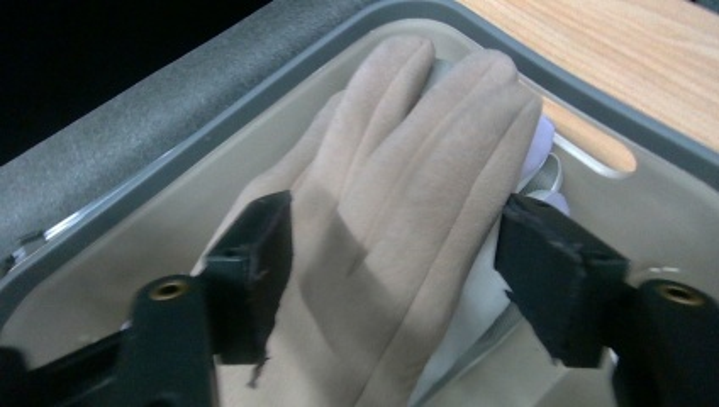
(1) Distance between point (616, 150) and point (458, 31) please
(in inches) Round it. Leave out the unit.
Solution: 4
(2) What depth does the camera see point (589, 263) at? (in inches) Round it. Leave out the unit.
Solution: 3
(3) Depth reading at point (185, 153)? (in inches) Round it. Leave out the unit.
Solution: 7
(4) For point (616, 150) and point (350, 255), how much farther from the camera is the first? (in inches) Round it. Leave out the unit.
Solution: 2
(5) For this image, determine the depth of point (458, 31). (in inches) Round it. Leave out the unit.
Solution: 7
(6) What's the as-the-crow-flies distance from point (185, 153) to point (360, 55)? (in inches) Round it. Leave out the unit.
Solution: 4
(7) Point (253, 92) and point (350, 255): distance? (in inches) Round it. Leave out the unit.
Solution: 5
